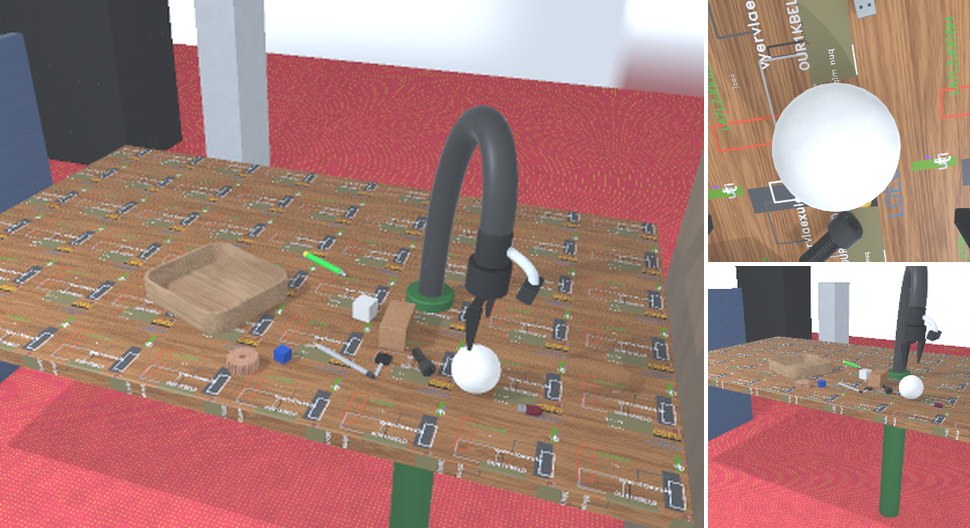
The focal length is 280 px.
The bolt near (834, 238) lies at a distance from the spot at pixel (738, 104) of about 12 cm.
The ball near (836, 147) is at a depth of 13 cm.
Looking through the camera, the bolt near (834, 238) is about 20 cm away.
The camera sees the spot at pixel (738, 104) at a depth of 20 cm.
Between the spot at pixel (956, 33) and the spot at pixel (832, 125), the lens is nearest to the spot at pixel (832, 125).
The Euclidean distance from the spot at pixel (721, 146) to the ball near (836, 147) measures 12 cm.
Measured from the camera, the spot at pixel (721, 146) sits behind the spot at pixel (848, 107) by 8 cm.
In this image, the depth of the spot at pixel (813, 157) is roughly 13 cm.
